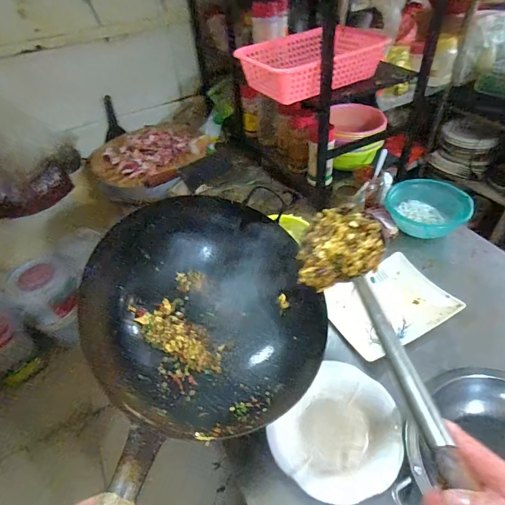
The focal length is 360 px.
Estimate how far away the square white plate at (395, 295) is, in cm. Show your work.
Opposite edges: (324, 292), (465, 306)
True size ~ 30.5 cm
Size in the image = sqrt((465 - 324)**2 + (306 - 292)**2) = 142 px
Depth = focal length * true size / size in the image = 360 * 30.5 / 142 = 77.3 cm
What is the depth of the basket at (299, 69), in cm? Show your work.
Opposite edges: (245, 78), (389, 42)
True size ~ 36.9 cm
Size in the image = sqrt((389 - 245)**2 + (78 - 42)**2) = 148 px
Depth = focal length * true size / size in the image = 360 * 36.9 / 148 = 89.8 cm
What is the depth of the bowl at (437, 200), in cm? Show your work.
Opposite edges: (385, 208), (474, 208)
True size ~ 23.4 cm
Size in the image = 474 - 385 = 89 px
Depth = focal length * true size / size in the image = 360 * 23.4 / 89 = 94.7 cm
